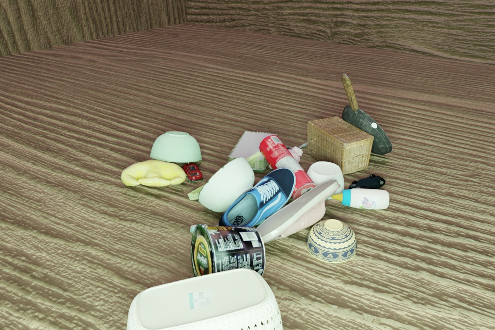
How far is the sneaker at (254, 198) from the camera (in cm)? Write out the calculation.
Edges: (220, 225), (290, 170)
Physical size across the view ≈ 20.5 cm
Apparent size = sqrt((290 - 220)^2 + (225 - 170)^2) = 89 px
Focal length ≈ 420 px
Distance from the camera = focal length * physical size / apparent size = 420 * 20.5 / 89 = 96.7 cm
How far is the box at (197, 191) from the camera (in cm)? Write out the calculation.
Edges: (188, 198), (261, 154)
Physical size across the view ≈ 22.4 cm
Apparent size = sqrt((261 - 188)^2 + (198 - 154)^2) = 85 px
Distance from the camera = focal length * physical size / apparent size = 420 * 22.4 / 85 = 110.7 cm
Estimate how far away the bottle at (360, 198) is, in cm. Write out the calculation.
Edges: (330, 197), (389, 200)
Physical size across the view ≈ 15.2 cm
Apparent size = sqrt((389 - 330)^2 + (200 - 197)^2) = 59 px
Distance from the camera = focal length * physical size / apparent size = 420 * 15.2 / 59 = 108.2 cm
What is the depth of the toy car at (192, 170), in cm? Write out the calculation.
Edges: (187, 163), (196, 180)
Physical size across the view ≈ 5.7 cm
Apparent size = sqrt((196 - 187)^2 + (180 - 163)^2) = 19 px
Distance from the camera = focal length * physical size / apparent size = 420 * 5.7 / 19 = 126.0 cm
